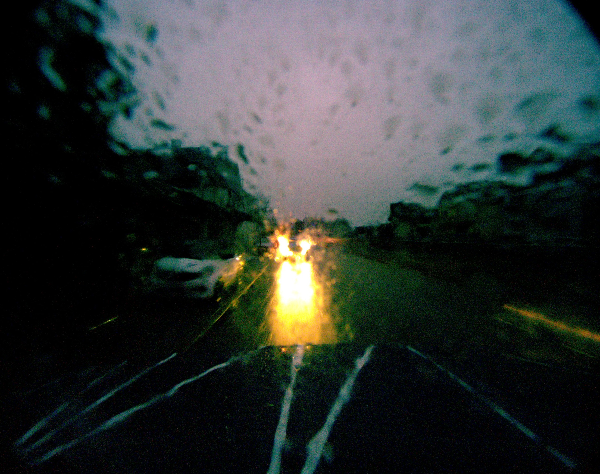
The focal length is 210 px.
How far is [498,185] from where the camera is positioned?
33.1 m

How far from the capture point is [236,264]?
647cm

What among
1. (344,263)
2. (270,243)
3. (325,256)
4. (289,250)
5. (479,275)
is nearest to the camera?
(479,275)

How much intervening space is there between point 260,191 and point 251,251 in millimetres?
7856

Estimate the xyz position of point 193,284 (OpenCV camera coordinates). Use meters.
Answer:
(-2.39, 1.00, 4.66)

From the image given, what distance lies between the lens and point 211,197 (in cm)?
1654

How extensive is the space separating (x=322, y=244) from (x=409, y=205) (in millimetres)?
40647

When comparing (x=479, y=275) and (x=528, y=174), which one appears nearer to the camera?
(x=479, y=275)

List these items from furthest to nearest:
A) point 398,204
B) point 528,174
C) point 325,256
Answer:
point 398,204 → point 528,174 → point 325,256

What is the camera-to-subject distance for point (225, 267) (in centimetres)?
561

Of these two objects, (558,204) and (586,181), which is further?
(558,204)

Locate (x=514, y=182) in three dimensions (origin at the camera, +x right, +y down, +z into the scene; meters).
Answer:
(24.77, -6.59, 24.48)

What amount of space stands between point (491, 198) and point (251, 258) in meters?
34.2

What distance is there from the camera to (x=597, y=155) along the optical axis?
18752 millimetres

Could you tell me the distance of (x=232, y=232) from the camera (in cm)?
1907

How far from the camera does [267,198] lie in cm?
1826

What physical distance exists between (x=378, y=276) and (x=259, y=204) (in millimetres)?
11639

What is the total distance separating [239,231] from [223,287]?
58.0 feet

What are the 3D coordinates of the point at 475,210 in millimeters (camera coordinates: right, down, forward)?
(25177, -4090, 30429)

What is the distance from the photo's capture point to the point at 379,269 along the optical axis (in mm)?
10643

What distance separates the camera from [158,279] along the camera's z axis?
183 inches

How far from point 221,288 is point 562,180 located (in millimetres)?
30992

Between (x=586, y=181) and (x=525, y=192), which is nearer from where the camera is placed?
(x=586, y=181)
